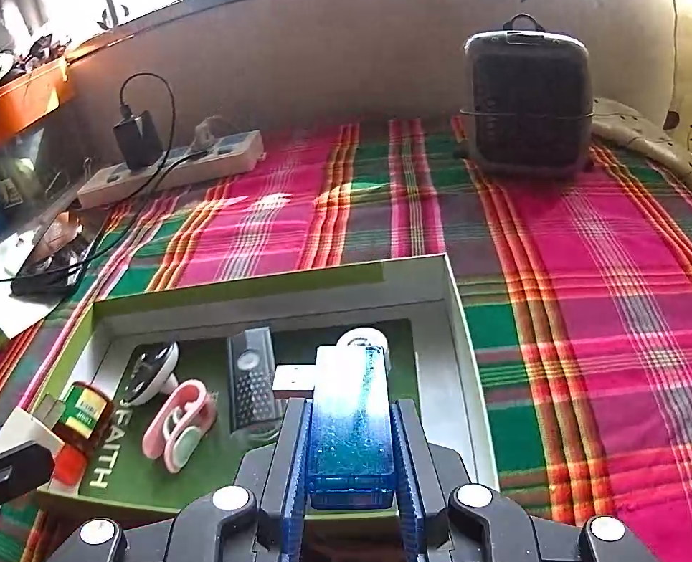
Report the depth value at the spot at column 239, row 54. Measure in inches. Depth: 21.0 in.
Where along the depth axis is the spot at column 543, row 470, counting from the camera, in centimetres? It's roughly 16.9 cm from the lens.
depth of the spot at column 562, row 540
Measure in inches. It's roughly 2.6 in from the lens.
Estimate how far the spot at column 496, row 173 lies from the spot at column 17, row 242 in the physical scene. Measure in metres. Around 0.492 m, point to point.
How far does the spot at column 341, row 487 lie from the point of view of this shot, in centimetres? Close to 9.9 cm.
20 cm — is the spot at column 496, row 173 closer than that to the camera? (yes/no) no
